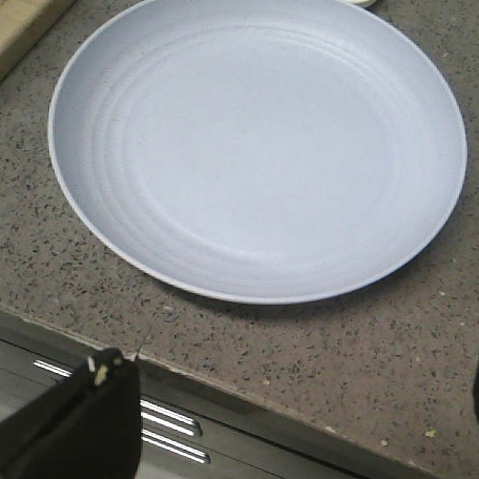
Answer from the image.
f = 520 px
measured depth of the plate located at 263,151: 30.8 cm.
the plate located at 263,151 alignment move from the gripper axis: 2.3 cm left, 1.2 cm up.
